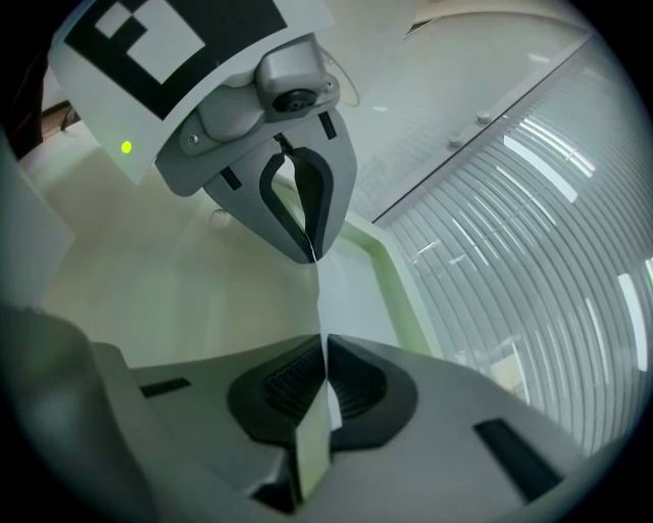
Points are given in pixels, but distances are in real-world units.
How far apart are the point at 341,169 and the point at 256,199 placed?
6.2cm

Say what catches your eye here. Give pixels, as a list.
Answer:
- sheet [311,450]

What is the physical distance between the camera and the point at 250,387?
0.144 feet

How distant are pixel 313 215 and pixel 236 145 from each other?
0.255 ft

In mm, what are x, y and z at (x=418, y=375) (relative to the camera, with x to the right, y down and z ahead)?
(36, 46, 47)

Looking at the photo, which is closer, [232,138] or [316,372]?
[232,138]

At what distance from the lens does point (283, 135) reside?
0.239 feet

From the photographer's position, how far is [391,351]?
7.3 cm

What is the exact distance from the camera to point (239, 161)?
72mm

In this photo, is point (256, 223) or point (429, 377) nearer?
point (429, 377)

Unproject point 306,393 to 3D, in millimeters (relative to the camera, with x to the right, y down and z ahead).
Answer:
(-13, 86, 78)

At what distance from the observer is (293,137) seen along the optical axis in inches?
3.00

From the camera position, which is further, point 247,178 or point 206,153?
point 247,178

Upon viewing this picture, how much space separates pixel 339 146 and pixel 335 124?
1.5 cm

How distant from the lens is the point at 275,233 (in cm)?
11.6

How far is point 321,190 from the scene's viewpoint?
110 mm

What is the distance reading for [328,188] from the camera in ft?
0.354
